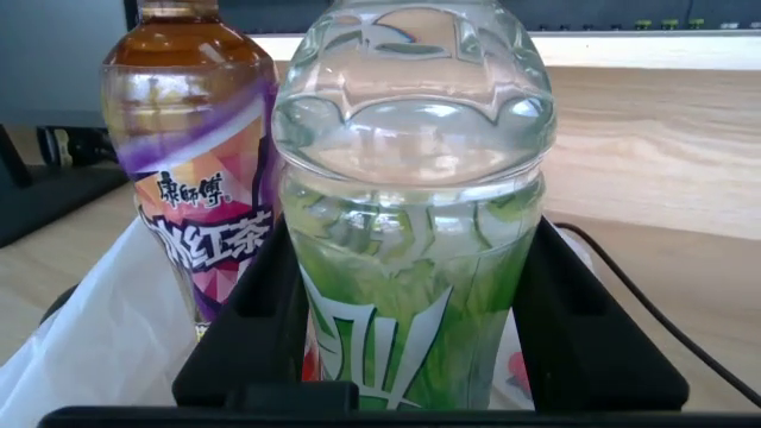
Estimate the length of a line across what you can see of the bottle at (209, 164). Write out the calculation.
Physical size ~ 5.3 cm
Endpoints: (121, 166), (276, 163)
Size in pixels = sqrt((276 - 121)**2 + (166 - 163)**2) = 155 px
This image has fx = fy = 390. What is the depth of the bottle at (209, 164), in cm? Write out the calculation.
Depth = focal length * physical size / size in pixels = 390 * 5.3 / 155 = 13.3 cm
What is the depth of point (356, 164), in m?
0.075
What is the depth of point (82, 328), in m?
0.168
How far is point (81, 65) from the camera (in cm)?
37.7
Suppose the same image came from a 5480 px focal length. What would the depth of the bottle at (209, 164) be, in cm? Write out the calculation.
Depth = focal length * physical size / size in pixels = 5480 * 5.3 / 155 = 187.4 cm
